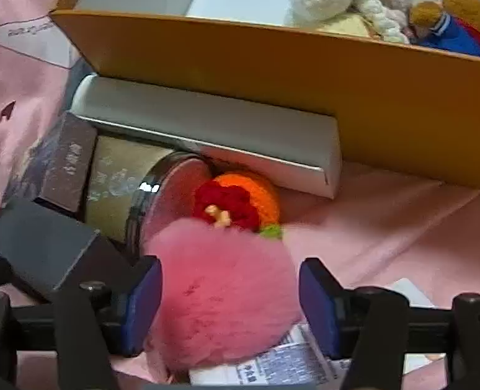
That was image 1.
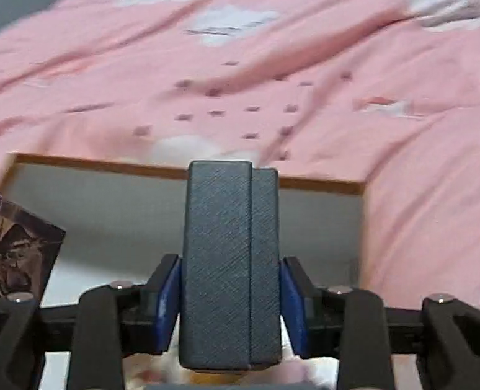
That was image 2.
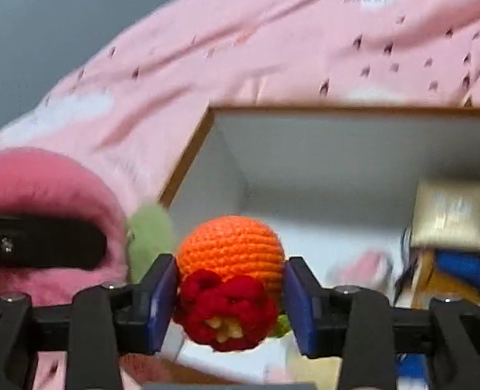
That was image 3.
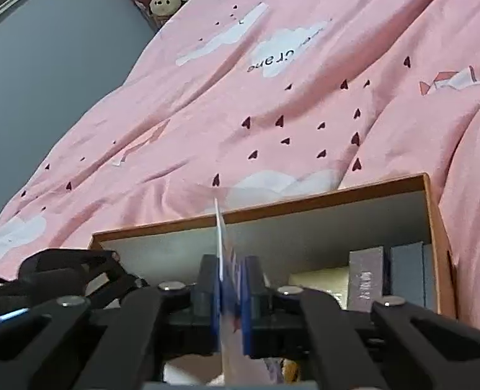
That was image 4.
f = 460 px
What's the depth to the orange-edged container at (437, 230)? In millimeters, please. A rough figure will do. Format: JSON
{"value_mm": 254}
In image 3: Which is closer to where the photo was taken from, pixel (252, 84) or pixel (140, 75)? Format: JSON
{"value": "pixel (252, 84)"}
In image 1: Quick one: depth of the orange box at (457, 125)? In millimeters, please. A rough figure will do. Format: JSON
{"value_mm": 193}
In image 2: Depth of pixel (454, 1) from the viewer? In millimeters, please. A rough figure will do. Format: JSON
{"value_mm": 679}
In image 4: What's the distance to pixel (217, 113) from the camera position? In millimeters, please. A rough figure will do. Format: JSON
{"value_mm": 681}
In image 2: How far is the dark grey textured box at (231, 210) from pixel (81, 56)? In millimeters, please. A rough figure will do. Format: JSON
{"value_mm": 663}
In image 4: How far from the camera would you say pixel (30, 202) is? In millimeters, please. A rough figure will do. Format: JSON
{"value_mm": 786}
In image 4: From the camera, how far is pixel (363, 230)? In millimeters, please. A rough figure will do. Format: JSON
{"value_mm": 323}
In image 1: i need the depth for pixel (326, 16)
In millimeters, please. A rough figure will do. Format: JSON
{"value_mm": 224}
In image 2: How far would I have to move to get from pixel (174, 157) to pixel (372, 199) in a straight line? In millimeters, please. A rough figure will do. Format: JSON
{"value_mm": 208}
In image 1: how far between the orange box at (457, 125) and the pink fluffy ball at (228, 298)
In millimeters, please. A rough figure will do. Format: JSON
{"value_mm": 126}
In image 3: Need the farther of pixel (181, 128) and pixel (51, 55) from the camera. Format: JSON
{"value": "pixel (51, 55)"}
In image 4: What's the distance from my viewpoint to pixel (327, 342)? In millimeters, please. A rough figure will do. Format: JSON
{"value_mm": 75}
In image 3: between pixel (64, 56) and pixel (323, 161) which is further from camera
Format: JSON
{"value": "pixel (64, 56)"}
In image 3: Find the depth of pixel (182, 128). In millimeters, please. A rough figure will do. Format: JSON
{"value_mm": 501}
